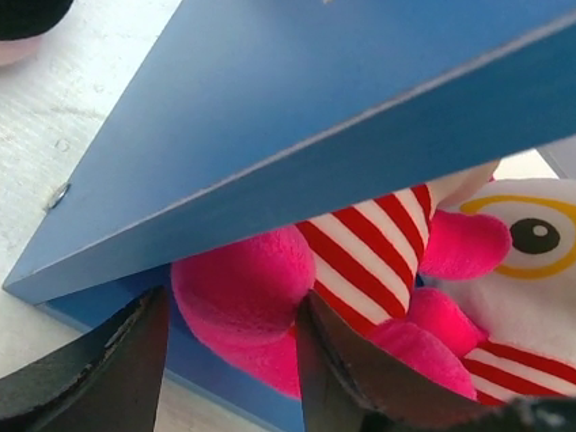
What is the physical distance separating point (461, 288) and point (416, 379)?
178 mm

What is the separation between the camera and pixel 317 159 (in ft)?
0.20

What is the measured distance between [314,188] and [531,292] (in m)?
0.20

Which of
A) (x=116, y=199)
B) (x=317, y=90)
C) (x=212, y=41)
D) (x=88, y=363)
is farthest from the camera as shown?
(x=212, y=41)

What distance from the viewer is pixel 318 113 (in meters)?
0.06

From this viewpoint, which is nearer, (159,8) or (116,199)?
(116,199)

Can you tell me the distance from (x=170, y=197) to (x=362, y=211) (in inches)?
3.74

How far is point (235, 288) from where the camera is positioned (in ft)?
0.46

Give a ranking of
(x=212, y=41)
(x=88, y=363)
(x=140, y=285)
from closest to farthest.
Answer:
(x=88, y=363)
(x=212, y=41)
(x=140, y=285)

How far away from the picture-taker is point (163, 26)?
23.2 cm

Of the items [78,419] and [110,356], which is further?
[110,356]

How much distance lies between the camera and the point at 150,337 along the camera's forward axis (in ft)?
0.40

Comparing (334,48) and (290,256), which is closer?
(334,48)

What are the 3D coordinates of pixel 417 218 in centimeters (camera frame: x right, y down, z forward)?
(4.4, 0.1, 18.8)

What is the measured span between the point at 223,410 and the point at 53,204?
4.05 inches

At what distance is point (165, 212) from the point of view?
0.277 feet

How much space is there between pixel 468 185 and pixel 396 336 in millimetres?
84

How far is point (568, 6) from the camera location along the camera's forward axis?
0.04 metres

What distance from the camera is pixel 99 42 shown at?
0.21 meters

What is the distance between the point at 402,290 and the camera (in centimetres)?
18.3

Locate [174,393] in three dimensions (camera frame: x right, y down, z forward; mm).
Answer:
(-43, 67, 196)

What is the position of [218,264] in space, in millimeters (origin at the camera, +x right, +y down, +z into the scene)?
(-18, 13, 140)

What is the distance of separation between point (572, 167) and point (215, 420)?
44.3cm
